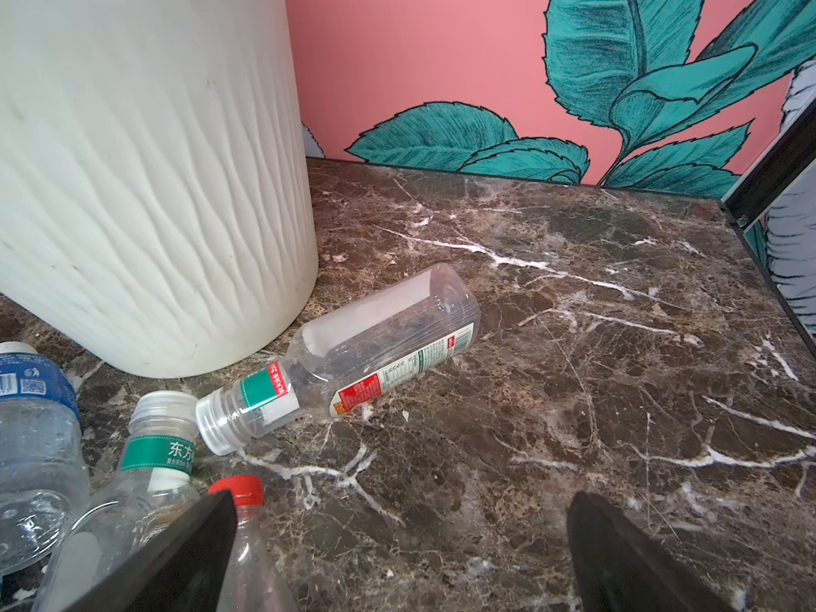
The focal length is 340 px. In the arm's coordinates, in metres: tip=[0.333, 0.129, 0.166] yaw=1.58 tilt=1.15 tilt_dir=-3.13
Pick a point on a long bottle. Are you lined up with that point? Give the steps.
Long bottle: pixel (384, 338)
Where the gripper would land if lowered straight down: (396, 570)
Gap right in the image ~ -0.007 m
Gap up in the image ~ 0.121 m
Image right, in the arm's axes = (cos(yaw), sin(yaw)) = (cos(1.58), sin(1.58)) = (-0.009, 1.000)
Image up, in the arm's axes = (-sin(yaw), cos(yaw)) = (-1.000, -0.009)
Move = gap right * image right + gap up * image up = -0.007 * (-0.009, 1.000) + 0.121 * (-1.000, -0.009) = (-0.121, -0.008) m
New position = tip + move = (0.333, 0.129) + (-0.121, -0.008) = (0.212, 0.121) m
Distance to move = sqrt((-0.121)**2 + (-0.008)**2) = 0.121 m
Lined up (within 0.02 m)? 0.121 >= 0.02, so no
